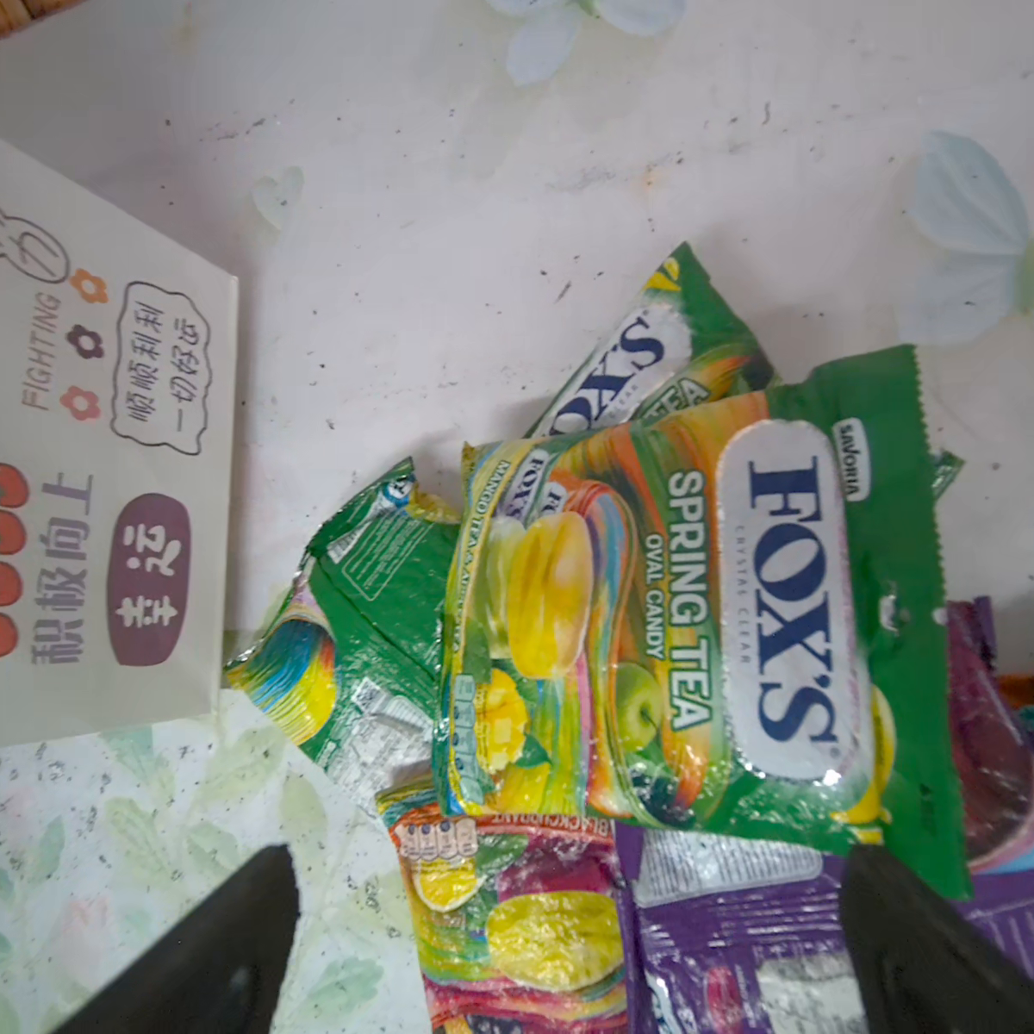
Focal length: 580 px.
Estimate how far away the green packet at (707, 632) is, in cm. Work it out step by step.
True size ≈ 15.6 cm
Edge pixels: (445, 646), (944, 620)
Size in the image = √((944 − 445)² + (646 − 620)²) = 500 px
Depth = focal length × true size / size in the image = 580 × 15.6 / 500 = 18.1 cm
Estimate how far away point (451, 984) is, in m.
0.21
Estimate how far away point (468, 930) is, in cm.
20.9
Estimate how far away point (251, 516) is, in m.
0.30
